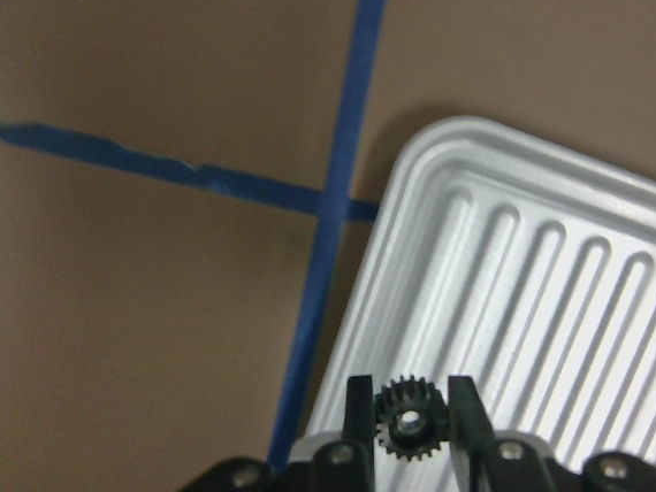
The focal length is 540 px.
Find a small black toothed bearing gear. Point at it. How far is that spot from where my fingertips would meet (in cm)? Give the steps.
Where the fingertips would meet: pixel (410, 408), depth ~ 16.0 cm
Small black toothed bearing gear: pixel (410, 406), depth ~ 14.0 cm
Forward = object depth - fingertip depth = 14.0 - 16.0 = -2.0 cm
Right of the fingertips ~ -0.1 cm
Down from the fingertips ~ -0.8 cm
Total distance = sqrt(forward**2 + right**2 + down**2) = sqrt((-2.0)**2 + (-0.1)**2 + (-0.8)**2) = 2.2 cm
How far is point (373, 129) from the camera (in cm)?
20.5
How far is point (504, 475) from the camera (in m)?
0.101
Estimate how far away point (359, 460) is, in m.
0.109
